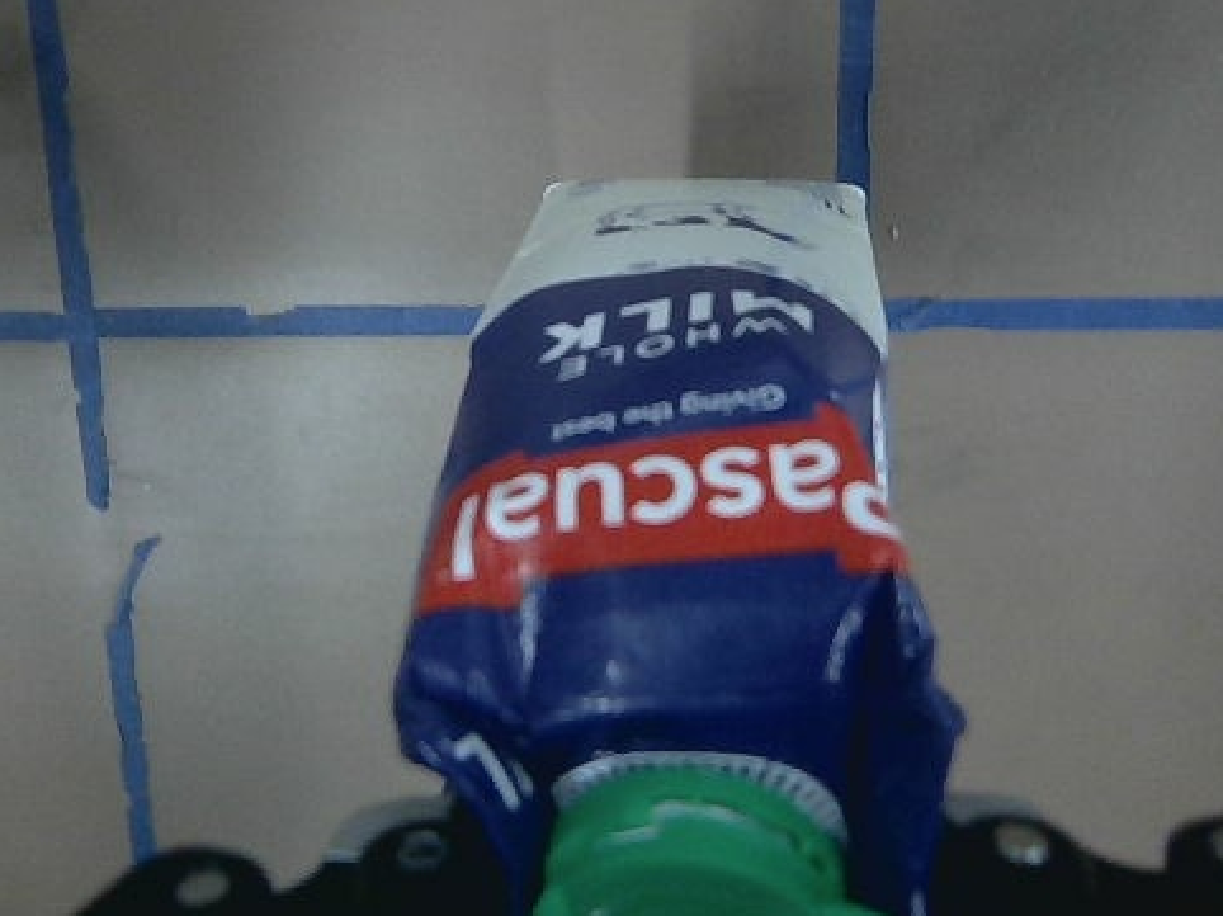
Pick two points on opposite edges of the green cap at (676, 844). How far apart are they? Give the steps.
Actual span ≈ 2.7 cm
Edges: (551, 844), (833, 844)
Span in the image = 833 - 551 = 282 px
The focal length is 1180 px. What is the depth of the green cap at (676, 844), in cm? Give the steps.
Distance = focal length * actual span / span in the image = 1180 * 2.7 / 282 = 11.3 cm
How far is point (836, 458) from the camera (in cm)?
13.1
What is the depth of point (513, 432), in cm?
14.3
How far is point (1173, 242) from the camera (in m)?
0.35
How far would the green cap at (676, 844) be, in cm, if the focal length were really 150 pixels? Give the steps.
Distance = focal length * actual span / span in the image = 150 * 2.7 / 282 = 1.4 cm
